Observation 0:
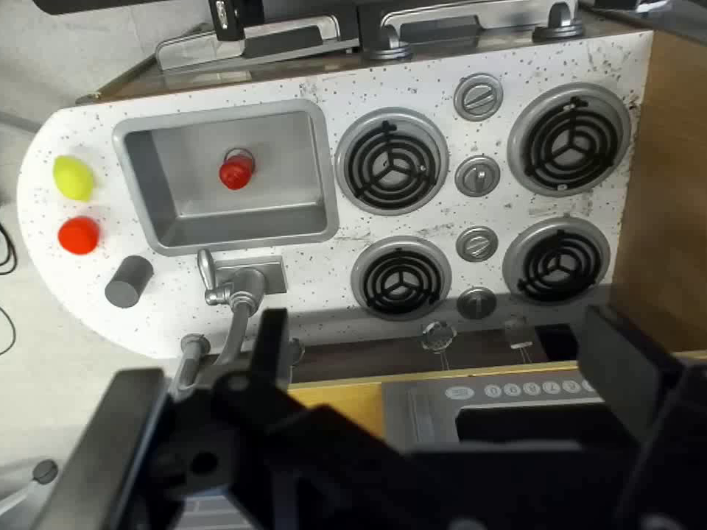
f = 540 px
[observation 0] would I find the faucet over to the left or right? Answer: Left.
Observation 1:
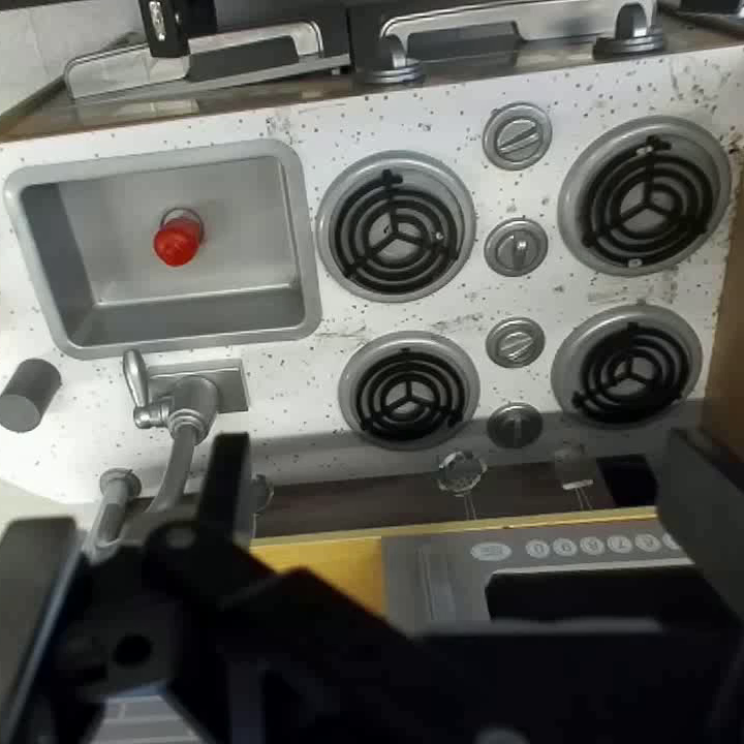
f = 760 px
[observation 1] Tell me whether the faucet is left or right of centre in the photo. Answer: Left.
